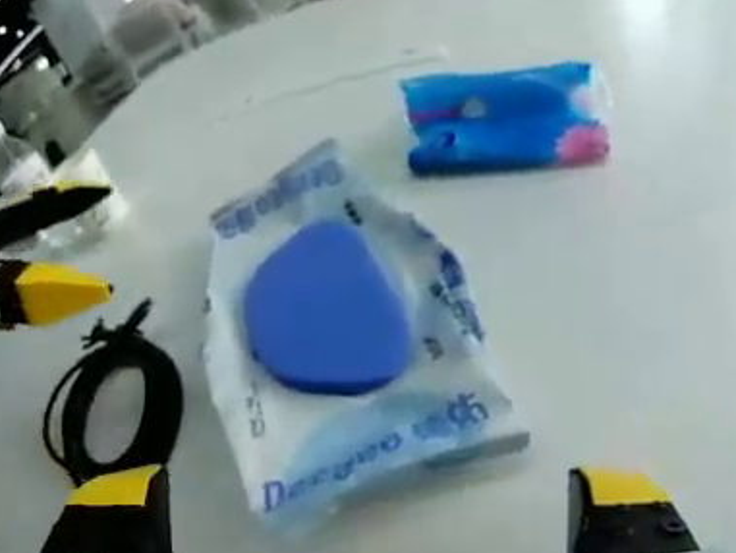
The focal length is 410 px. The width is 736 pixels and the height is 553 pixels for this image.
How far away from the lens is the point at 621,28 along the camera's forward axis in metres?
0.349

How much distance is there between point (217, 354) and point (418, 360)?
0.312 ft

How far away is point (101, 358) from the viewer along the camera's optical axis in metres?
0.223

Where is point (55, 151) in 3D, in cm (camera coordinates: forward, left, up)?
(346.7, 349.7, 145.3)

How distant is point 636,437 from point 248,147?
1.205 ft

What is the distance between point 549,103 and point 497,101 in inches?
1.39

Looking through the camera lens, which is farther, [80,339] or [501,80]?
[80,339]

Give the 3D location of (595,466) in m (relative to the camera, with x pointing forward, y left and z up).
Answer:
(0.122, -0.084, -0.069)

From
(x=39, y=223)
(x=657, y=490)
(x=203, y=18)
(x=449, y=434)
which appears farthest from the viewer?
(x=203, y=18)

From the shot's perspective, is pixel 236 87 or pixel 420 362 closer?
pixel 420 362

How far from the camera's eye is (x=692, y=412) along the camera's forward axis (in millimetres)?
118

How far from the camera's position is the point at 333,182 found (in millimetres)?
251

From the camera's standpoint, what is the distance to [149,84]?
837 mm

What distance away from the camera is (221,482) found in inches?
6.33

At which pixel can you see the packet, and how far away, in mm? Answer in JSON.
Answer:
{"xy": [348, 343], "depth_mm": 174}

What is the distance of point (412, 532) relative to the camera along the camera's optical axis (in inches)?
5.03

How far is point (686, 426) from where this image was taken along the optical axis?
0.116m

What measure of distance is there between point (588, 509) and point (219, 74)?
732 millimetres
